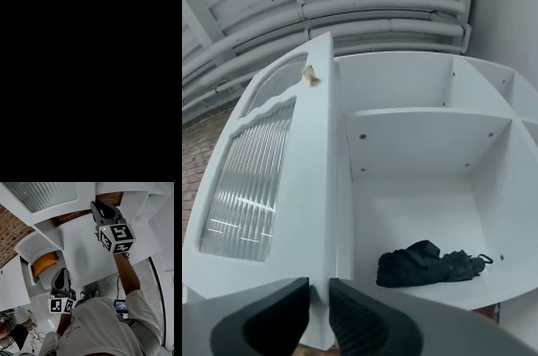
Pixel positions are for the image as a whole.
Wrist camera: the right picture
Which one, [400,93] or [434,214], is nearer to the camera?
[434,214]

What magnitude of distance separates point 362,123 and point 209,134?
1.184 meters

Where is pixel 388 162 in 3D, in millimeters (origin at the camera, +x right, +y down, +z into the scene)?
(75, -42, 432)

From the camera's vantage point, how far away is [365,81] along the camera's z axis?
53.6 centimetres

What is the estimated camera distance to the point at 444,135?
1.183 feet

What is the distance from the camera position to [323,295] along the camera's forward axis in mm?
96

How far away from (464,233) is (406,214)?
0.596 ft

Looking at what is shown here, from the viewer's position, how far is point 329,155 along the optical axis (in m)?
0.150

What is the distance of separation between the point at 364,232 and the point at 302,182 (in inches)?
12.74

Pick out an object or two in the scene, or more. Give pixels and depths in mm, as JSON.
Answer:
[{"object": "open cabinet", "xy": [429, 144], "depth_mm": 382}]

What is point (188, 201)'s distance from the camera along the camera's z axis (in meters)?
0.540

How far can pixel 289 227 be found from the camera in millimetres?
122

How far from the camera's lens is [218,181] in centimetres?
21.3

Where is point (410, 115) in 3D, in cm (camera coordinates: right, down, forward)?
(10.0, -12.2, 30.9)

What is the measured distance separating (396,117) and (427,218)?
286 millimetres

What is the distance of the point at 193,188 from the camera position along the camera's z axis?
1.905 feet

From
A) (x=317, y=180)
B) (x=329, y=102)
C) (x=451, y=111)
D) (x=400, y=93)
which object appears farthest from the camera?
(x=400, y=93)
